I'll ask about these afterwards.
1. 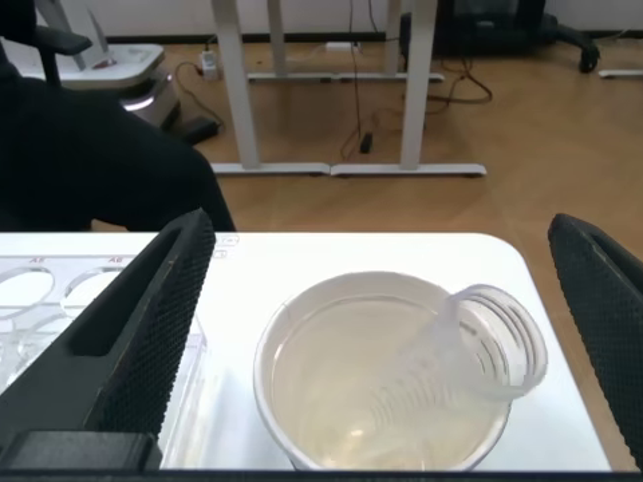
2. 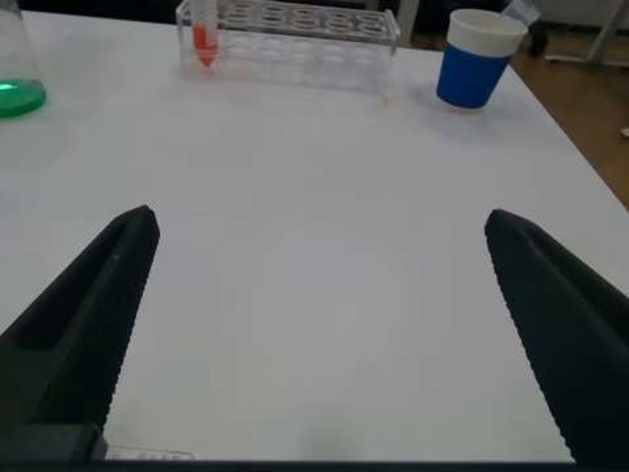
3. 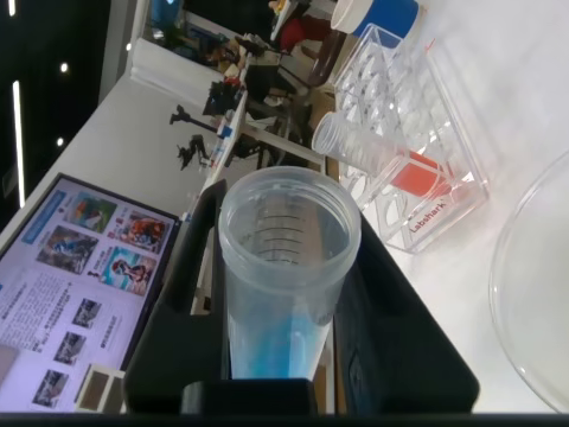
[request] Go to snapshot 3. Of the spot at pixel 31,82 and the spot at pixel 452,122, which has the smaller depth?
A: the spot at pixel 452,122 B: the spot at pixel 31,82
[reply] A: the spot at pixel 452,122
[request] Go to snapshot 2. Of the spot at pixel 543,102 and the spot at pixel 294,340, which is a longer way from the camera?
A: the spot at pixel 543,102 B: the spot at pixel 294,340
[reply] A: the spot at pixel 543,102
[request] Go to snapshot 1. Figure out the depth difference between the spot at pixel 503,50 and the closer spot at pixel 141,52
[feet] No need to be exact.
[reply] 2 feet
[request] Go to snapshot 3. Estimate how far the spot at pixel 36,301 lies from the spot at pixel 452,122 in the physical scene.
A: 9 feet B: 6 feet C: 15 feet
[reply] A: 9 feet
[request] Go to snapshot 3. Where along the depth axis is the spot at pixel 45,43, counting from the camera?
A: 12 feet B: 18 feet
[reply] A: 12 feet
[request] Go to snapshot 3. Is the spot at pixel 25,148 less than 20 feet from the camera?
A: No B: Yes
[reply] B: Yes
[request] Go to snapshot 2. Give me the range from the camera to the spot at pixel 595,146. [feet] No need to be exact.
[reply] 7 feet
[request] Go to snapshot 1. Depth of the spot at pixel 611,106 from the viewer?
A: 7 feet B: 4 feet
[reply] A: 7 feet
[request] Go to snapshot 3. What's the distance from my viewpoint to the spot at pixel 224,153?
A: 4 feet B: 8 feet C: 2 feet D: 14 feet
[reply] B: 8 feet
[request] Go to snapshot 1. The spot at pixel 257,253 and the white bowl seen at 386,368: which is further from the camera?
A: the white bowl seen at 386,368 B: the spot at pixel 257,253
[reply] B: the spot at pixel 257,253
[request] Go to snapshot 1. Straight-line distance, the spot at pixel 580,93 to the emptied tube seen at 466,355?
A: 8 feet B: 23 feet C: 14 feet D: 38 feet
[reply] A: 8 feet
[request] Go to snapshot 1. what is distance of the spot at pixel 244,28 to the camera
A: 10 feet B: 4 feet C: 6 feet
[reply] A: 10 feet
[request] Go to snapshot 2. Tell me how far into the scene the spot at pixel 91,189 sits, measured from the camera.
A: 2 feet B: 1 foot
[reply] B: 1 foot
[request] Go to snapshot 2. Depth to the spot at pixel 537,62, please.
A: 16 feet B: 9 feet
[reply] B: 9 feet
